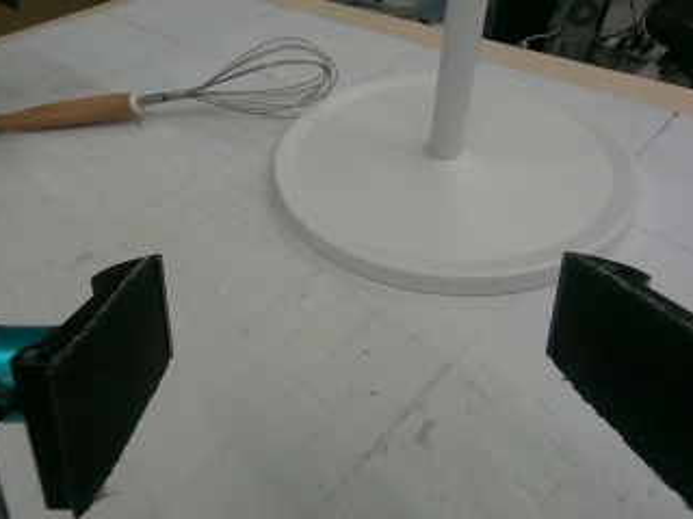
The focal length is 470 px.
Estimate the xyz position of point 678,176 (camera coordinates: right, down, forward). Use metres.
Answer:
(0.186, -0.047, 0.279)

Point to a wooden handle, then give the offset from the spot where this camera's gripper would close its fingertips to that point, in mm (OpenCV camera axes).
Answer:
(61, 111), offset (-215, -119, 226)

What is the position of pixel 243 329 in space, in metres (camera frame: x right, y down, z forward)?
(-0.047, 0.032, 0.210)

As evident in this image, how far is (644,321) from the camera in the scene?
76 mm

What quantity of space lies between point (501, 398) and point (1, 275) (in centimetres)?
25.5

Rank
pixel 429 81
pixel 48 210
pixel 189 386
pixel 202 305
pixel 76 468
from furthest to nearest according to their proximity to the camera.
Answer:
pixel 429 81 > pixel 48 210 > pixel 202 305 > pixel 189 386 > pixel 76 468

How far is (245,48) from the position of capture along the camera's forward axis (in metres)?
0.448

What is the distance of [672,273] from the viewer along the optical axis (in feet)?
0.748

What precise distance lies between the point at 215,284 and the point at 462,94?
0.164 metres

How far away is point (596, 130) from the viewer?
0.978 ft

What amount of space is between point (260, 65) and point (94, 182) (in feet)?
0.629

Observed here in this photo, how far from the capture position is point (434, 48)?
0.426 m

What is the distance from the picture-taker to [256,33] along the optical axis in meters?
0.473

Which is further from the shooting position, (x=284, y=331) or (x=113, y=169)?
(x=113, y=169)

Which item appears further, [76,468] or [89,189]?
[89,189]

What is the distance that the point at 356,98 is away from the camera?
34.0 cm

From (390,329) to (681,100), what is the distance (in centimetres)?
29.0

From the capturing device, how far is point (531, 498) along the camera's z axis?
16.0 centimetres
